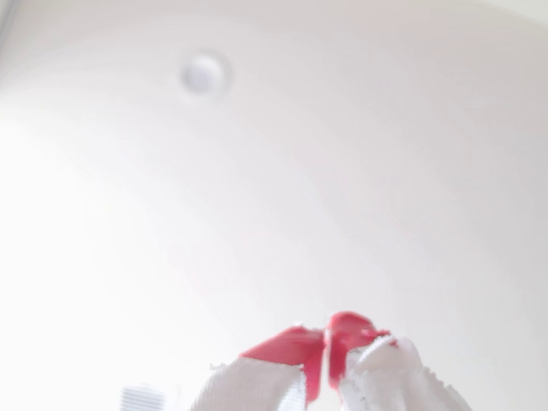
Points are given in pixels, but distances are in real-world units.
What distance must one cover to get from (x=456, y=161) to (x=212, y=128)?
644mm

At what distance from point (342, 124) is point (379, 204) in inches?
8.96

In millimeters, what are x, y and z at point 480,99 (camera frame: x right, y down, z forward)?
(565, -292, 1652)

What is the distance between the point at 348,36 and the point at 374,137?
28.1cm

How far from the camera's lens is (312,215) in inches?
62.61

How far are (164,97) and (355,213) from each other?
0.563 m

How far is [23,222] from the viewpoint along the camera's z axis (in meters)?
1.525

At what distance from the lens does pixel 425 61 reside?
164.5cm

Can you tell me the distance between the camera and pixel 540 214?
64.75 inches

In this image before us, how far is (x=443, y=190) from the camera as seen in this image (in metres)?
1.625

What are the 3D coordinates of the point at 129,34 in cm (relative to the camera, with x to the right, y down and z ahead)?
(-37.6, -44.8, 157.8)

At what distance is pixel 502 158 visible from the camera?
1646mm

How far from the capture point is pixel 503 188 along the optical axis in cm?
164.0

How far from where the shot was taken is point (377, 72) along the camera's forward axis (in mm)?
1631

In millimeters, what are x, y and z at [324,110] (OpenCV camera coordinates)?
(127, -242, 1612)

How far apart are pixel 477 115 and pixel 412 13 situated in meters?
0.331

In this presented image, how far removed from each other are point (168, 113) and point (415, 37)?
69.1 cm

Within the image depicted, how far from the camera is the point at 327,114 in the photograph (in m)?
1.611
